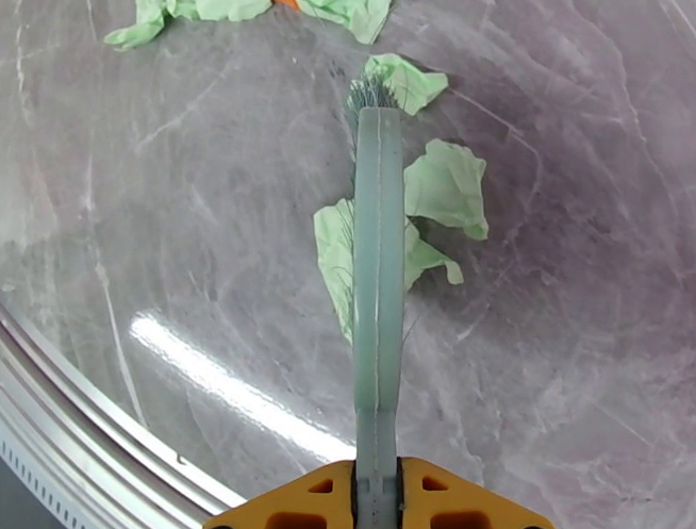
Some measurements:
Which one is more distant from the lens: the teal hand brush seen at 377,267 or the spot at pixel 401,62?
The spot at pixel 401,62
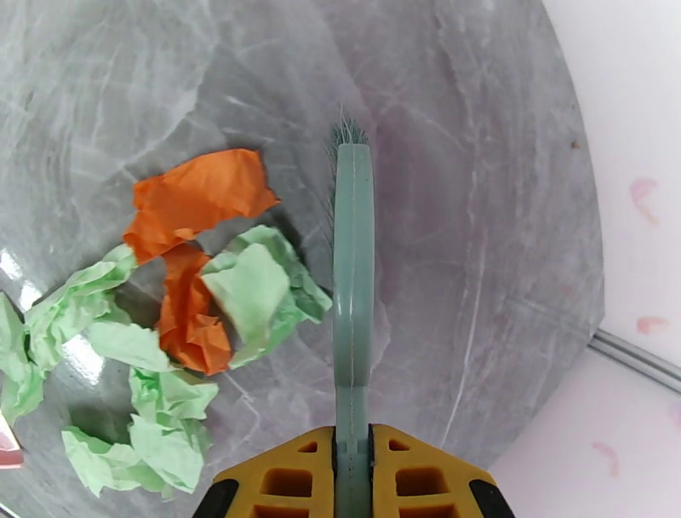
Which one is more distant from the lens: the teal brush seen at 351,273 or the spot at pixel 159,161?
The spot at pixel 159,161
